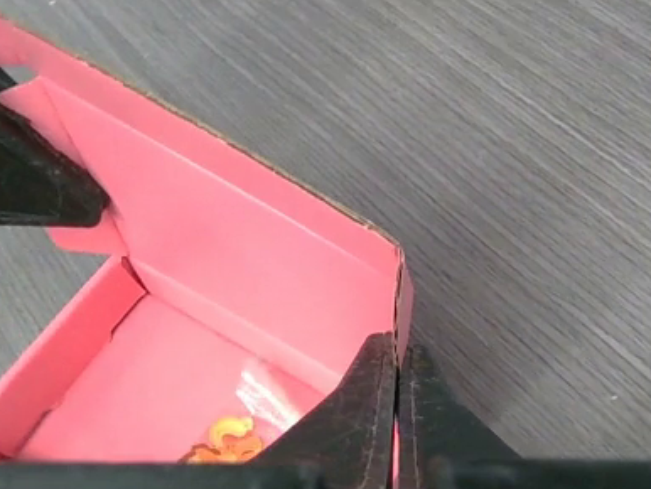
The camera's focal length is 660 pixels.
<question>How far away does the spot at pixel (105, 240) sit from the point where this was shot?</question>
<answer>238 mm</answer>
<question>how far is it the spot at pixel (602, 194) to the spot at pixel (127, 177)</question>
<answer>159 mm</answer>
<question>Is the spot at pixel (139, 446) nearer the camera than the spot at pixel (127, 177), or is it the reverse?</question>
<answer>the spot at pixel (127, 177)</answer>
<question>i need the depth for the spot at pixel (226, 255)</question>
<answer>200 mm</answer>
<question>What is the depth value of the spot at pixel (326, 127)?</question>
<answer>285 mm</answer>
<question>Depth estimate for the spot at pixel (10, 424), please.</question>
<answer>259 mm</answer>
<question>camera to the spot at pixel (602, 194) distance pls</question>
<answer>229 mm</answer>
